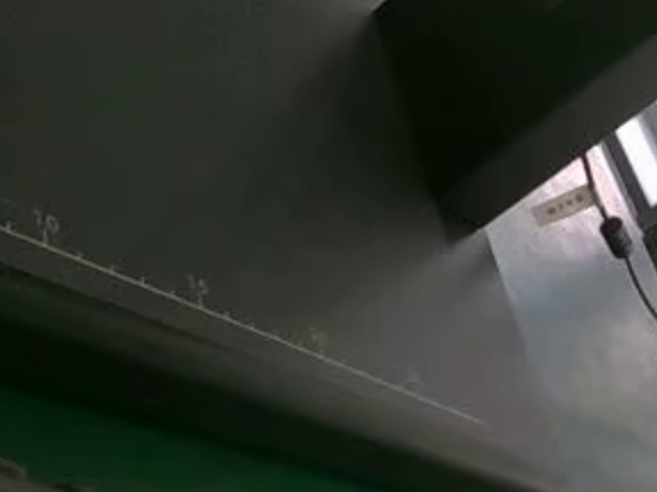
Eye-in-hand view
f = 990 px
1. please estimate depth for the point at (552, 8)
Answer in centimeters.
approx. 44 centimeters
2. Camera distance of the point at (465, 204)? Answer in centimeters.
approx. 45 centimeters
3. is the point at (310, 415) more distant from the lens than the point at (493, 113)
no
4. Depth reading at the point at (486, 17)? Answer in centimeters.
approx. 47 centimeters
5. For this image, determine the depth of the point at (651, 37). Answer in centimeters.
approx. 40 centimeters
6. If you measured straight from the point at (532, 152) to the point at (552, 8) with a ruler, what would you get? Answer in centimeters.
approx. 7 centimeters
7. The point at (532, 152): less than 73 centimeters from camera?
yes
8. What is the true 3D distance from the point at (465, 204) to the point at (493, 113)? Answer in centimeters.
approx. 4 centimeters
